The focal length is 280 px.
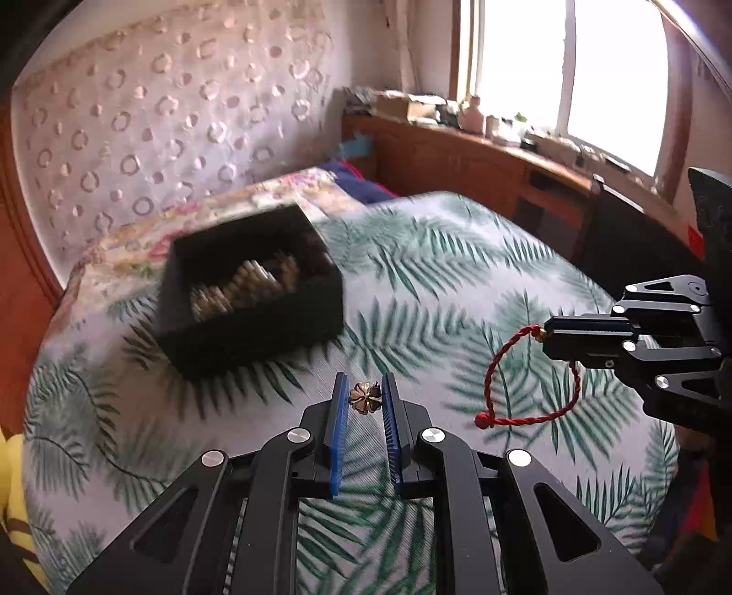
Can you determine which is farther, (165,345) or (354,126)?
(354,126)

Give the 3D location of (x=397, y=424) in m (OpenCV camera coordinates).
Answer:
(0.010, 0.035, 0.081)

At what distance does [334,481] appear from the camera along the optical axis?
6.7 cm

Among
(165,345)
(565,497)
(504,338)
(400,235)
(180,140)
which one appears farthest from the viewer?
(180,140)

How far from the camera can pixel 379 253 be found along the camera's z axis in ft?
0.94

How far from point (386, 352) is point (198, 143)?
197.1cm

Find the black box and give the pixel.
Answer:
(251,293)

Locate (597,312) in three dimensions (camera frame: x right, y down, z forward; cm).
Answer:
(25.7, 0.1, 23.4)

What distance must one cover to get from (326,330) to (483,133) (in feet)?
5.34

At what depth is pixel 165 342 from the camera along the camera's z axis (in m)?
0.14

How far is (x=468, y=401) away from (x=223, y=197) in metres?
1.34

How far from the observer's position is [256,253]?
0.25 meters

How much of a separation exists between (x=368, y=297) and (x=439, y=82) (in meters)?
2.04

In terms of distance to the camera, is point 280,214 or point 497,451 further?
point 280,214

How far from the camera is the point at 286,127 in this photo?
1.63 meters

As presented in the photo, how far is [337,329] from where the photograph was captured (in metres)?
0.20

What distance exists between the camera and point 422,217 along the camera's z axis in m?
0.35

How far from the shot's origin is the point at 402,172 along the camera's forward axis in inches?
63.42
